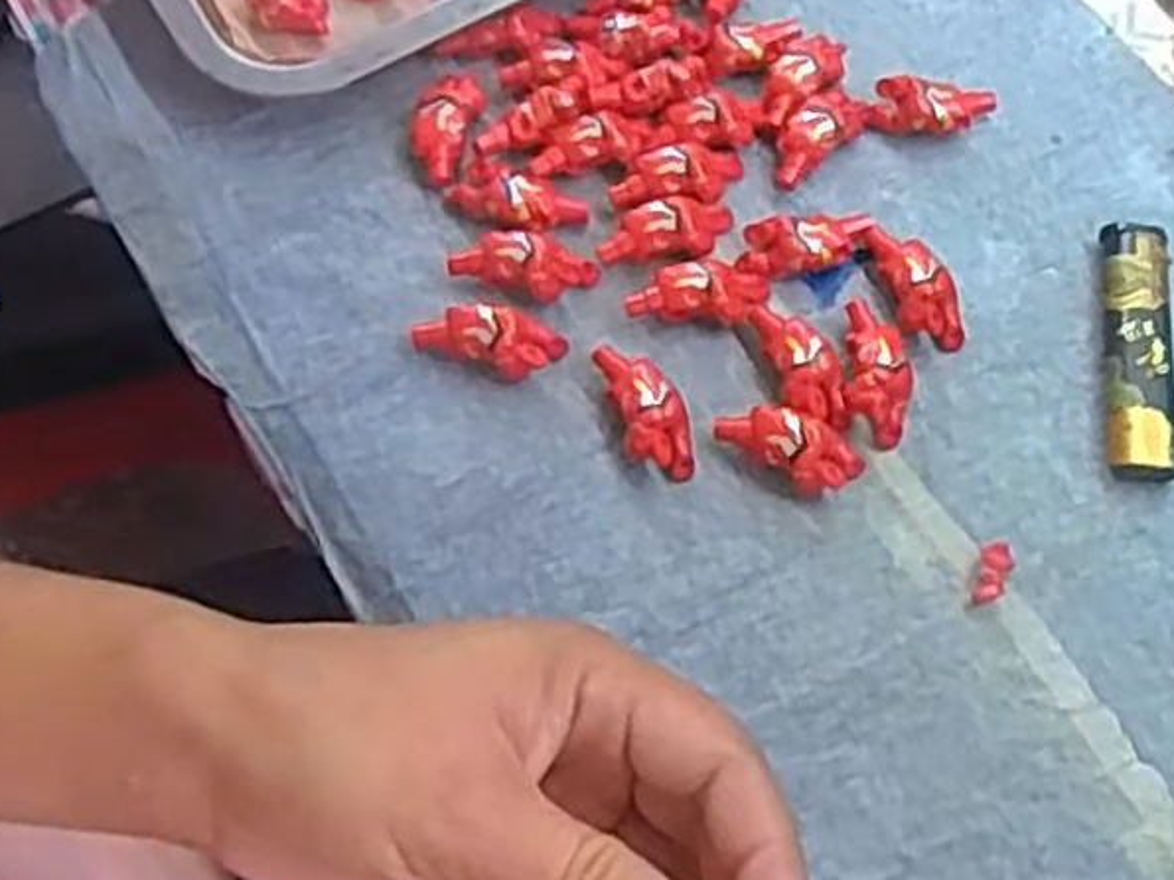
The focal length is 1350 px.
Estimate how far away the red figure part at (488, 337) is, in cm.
39.0
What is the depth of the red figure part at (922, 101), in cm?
43.8
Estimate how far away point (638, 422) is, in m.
0.373
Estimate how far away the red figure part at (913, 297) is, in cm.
40.8
